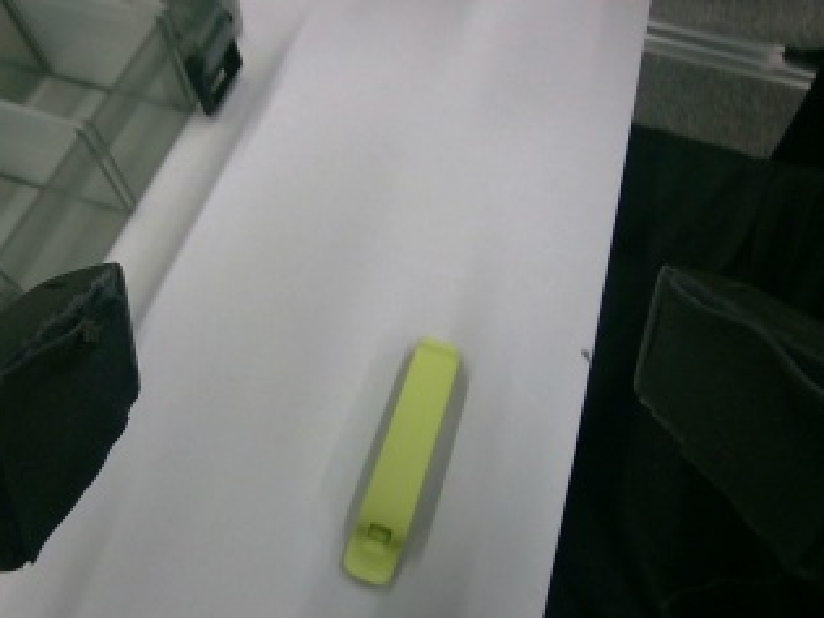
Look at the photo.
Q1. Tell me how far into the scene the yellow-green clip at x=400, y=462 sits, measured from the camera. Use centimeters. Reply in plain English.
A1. The yellow-green clip at x=400, y=462 sits 15 cm from the camera.

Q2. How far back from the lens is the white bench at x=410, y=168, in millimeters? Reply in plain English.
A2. Along the camera's viewing axis, the white bench at x=410, y=168 is 202 mm out.

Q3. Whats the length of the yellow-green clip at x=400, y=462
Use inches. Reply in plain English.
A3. Tip to tip, the yellow-green clip at x=400, y=462 measures about 3 in.

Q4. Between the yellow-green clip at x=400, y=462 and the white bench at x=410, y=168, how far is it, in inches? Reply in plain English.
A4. The distance separating the white bench at x=410, y=168 and the yellow-green clip at x=400, y=462 is roughly 4 in.

